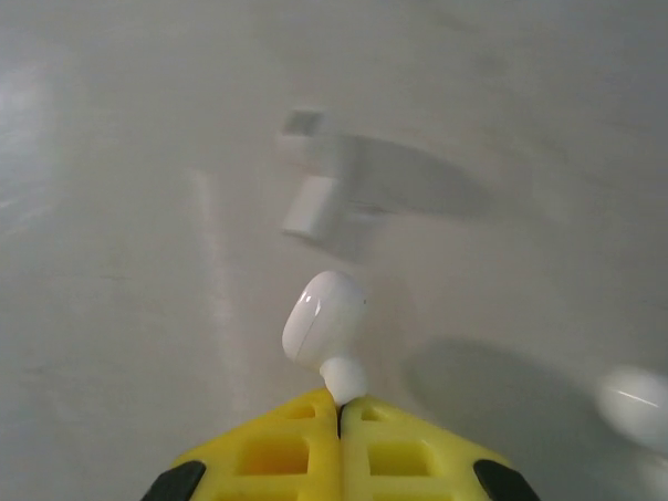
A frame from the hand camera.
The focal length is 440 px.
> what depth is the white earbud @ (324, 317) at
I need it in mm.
Roughly 91 mm from the viewpoint.
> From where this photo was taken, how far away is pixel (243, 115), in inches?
4.7 in.
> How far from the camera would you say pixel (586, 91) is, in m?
0.104 m, roughly.
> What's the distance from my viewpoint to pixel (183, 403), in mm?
110 mm, roughly.
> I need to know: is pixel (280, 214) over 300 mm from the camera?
No.
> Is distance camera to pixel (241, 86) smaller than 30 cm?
Yes.
